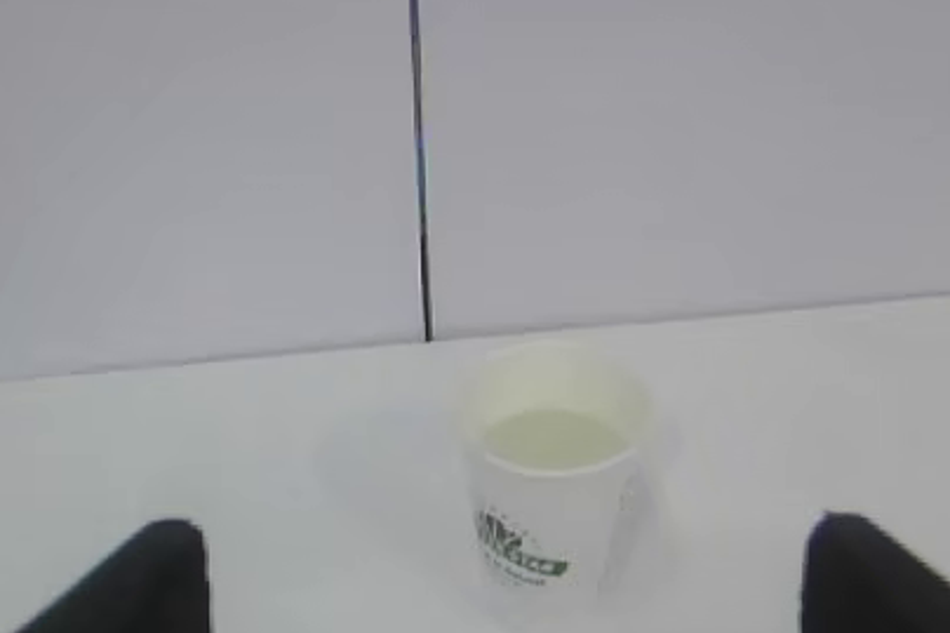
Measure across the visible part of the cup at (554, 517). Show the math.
True span ≈ 11.8 cm
Opposite edges: (554, 342), (554, 631)
Apparent span = 631 - 342 = 289 px
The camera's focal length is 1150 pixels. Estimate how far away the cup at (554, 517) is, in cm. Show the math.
Depth = focal length * true span / apparent span = 1150 * 11.8 / 289 = 47.0 cm
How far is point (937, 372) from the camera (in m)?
0.593
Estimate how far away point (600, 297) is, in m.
0.630
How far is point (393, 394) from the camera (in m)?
0.567
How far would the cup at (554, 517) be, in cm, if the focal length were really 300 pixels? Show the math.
Depth = focal length * true span / apparent span = 300 * 11.8 / 289 = 12.2 cm
